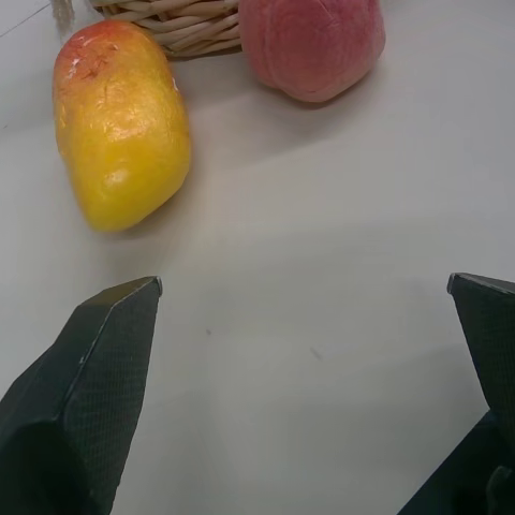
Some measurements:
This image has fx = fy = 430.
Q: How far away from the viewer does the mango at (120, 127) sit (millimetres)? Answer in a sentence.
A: The camera is separated from the mango at (120, 127) by 151 mm.
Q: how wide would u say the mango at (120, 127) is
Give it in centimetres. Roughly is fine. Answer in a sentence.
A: The mango at (120, 127) has a width of 5 cm.
